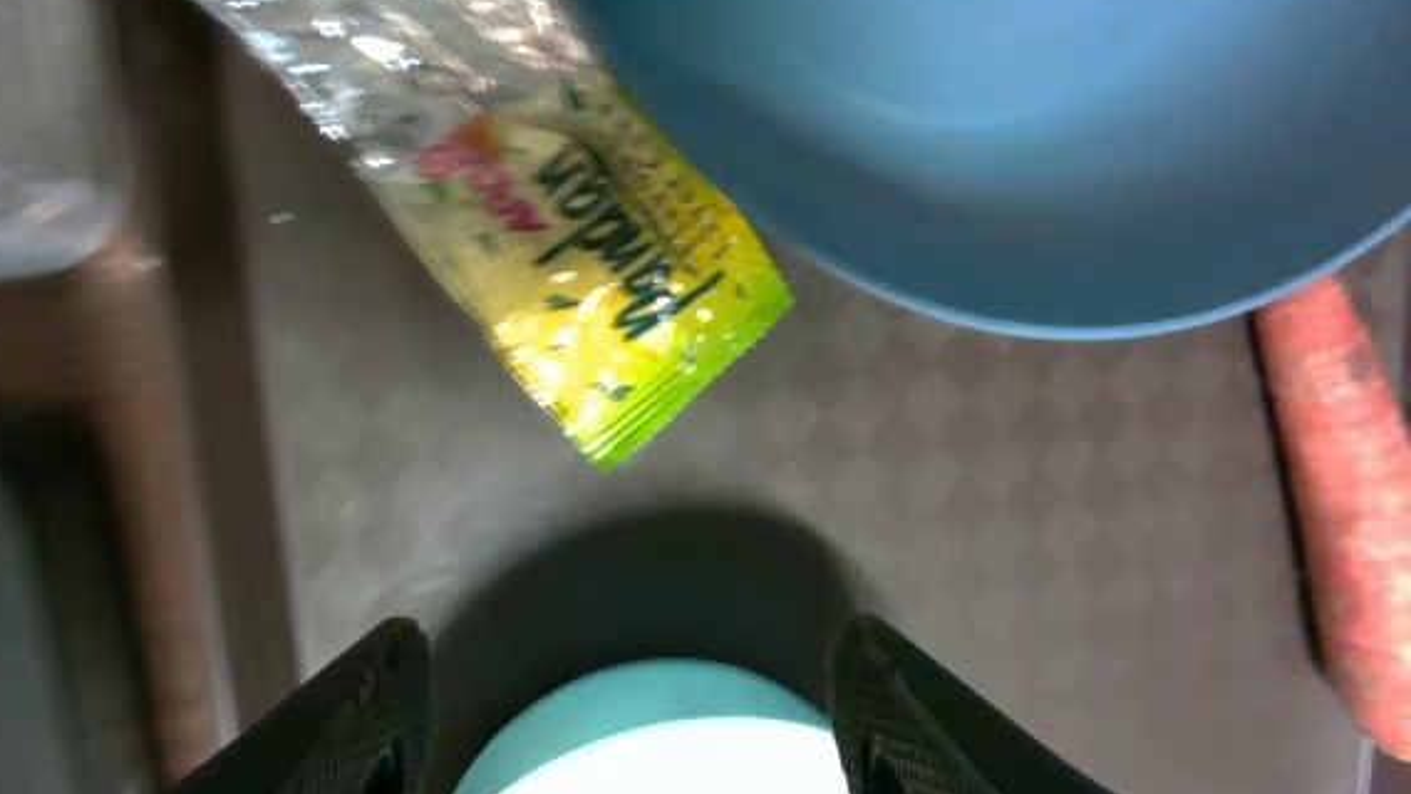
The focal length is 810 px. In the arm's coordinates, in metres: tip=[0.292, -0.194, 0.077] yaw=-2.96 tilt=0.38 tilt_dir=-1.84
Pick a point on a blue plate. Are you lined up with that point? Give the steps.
Blue plate: pixel (1060, 122)
Where the gripper would land: (556, 486)
Gap right in the picture ~ 0.110 m
Gap up in the picture ~ 0.079 m
Picture right, in the arm's axes = (cos(yaw), sin(yaw)) = (cos(-2.96), sin(-2.96)) = (-0.984, -0.181)
Picture up, in the arm's axes = (-sin(yaw), cos(yaw)) = (0.181, -0.984)
Move = gap right * picture right + gap up * picture up = 0.110 * (-0.984, -0.181) + 0.079 * (0.181, -0.984) = (-0.094, -0.098) m
Goal = tip + move = (0.292, -0.194) + (-0.094, -0.098) = (0.198, -0.292) m
Length of the move = sqrt((-0.094)**2 + (-0.098)**2) = 0.136 m
Lined up (within 0.02 m)? 0.136 >= 0.02, so no
